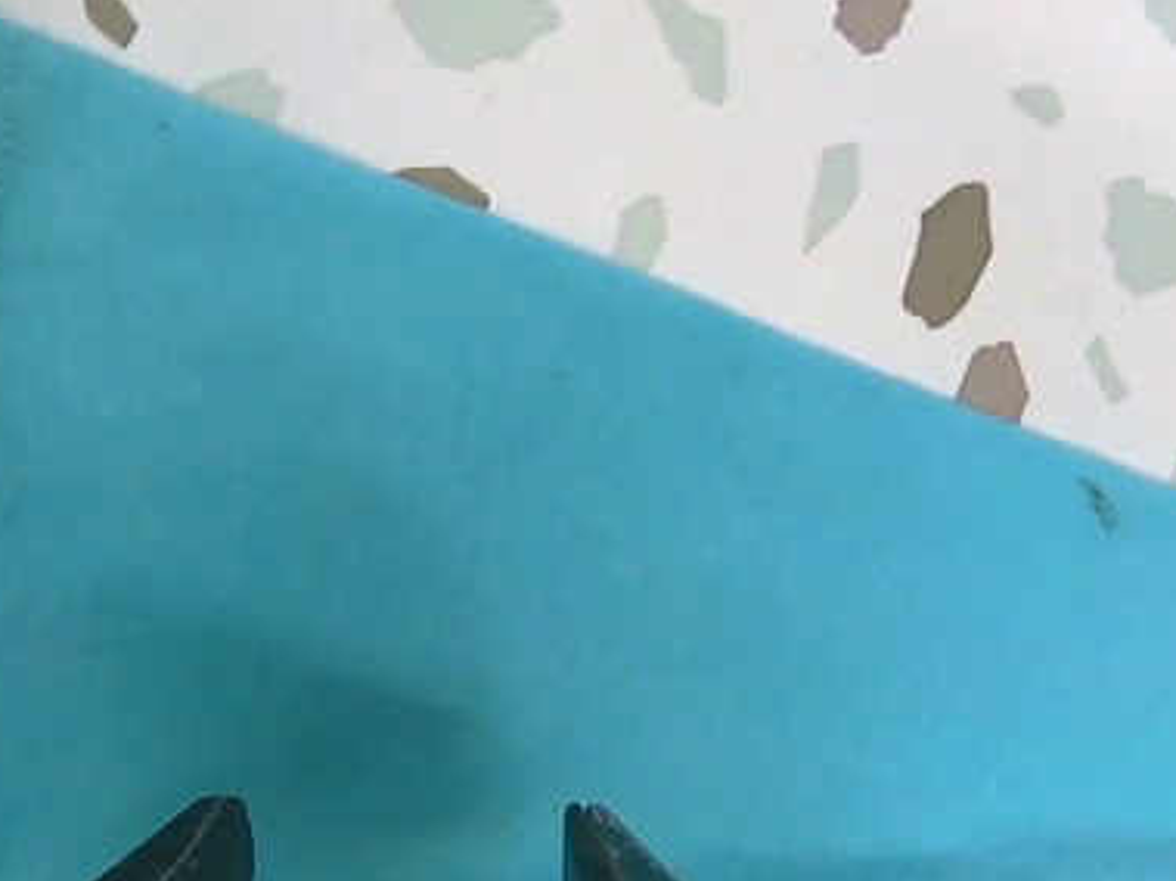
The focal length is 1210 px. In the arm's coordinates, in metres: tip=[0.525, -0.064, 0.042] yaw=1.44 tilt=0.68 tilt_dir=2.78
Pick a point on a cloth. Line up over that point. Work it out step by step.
Cloth: pixel (190, 460)
Going straight down, the gripper lands at: (378, 765)
Offset right in the image ≈ -0.025 m
Offset up in the image ≈ 0.043 m
Image right, in the arm's axes = (cos(yaw), sin(yaw)) = (cos(1.44), sin(1.44)) = (0.130, 0.991)
Image up, in the arm's axes = (-sin(yaw), cos(yaw)) = (-0.991, 0.130)
Move = offset right × image right + offset up × image up = -0.025 × (0.130, 0.991) + 0.043 × (-0.991, 0.130) = (-0.046, -0.019) m
Target = tip + move = (0.525, -0.064) + (-0.046, -0.019) = (0.479, -0.083) m
Length of the move = √((-0.046)² + (-0.019)²) = 0.050 m
Already lined up (within 0.02 m)? 0.050 ≥ 0.02, so no
